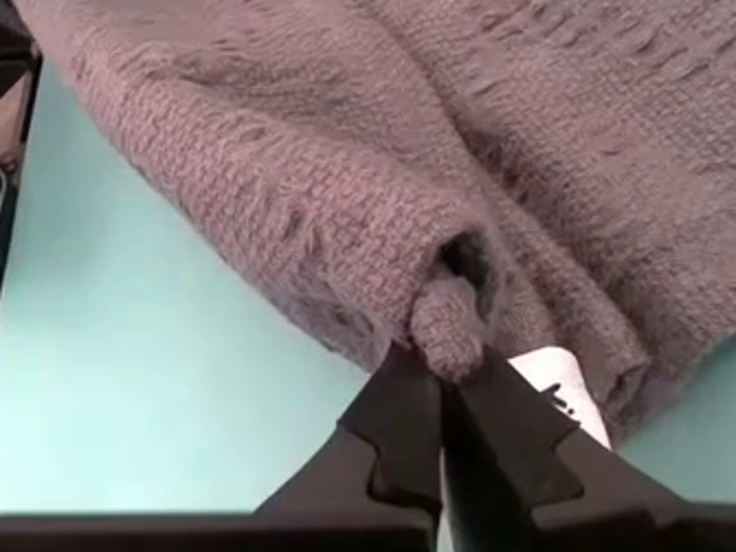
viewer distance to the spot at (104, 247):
231 millimeters
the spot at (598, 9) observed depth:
155 millimeters
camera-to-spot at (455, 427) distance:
85 millimeters
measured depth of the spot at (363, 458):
67 millimeters
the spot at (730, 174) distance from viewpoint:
130 millimeters
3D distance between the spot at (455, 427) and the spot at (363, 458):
20 millimeters
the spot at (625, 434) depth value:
127 millimeters
